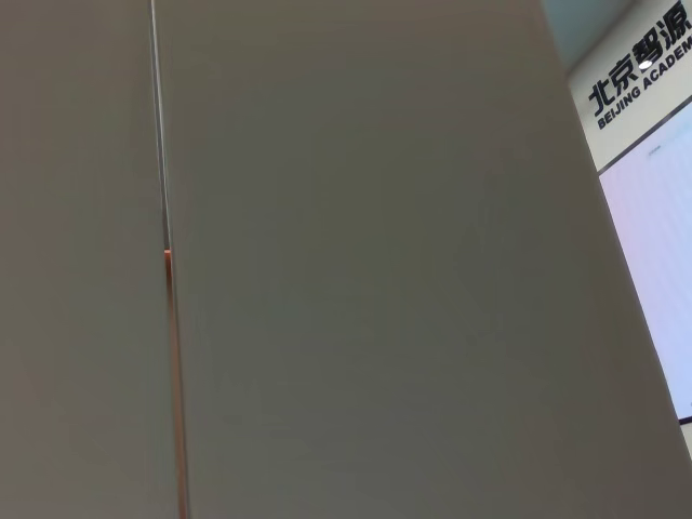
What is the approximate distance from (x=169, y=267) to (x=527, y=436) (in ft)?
0.937

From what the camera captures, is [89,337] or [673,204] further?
[673,204]

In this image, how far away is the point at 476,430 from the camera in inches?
18.71

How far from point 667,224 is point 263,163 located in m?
5.647

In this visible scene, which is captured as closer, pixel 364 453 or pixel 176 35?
pixel 364 453

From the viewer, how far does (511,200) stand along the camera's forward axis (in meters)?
0.566

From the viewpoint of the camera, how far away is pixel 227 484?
404 millimetres

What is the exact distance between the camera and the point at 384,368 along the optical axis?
1.535 ft

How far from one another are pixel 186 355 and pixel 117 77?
0.215 m

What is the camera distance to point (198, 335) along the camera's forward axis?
432mm

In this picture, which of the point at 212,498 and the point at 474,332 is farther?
the point at 474,332

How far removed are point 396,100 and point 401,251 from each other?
0.468ft

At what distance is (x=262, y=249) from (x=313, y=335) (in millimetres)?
72

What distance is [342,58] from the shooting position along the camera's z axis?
56.2 cm

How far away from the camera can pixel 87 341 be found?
408 millimetres

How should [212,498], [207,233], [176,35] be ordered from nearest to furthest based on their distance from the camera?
[212,498] → [207,233] → [176,35]

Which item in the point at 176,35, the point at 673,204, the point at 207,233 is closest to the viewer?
the point at 207,233

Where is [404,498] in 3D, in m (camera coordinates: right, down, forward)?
(0.034, 0.159, 0.439)

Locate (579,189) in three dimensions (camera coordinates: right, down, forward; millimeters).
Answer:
(204, -65, 596)

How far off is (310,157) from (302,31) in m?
0.122

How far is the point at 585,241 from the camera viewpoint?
57.7 cm

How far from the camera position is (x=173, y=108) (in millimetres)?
490

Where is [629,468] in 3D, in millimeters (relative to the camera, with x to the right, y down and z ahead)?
(212, 160, 508)
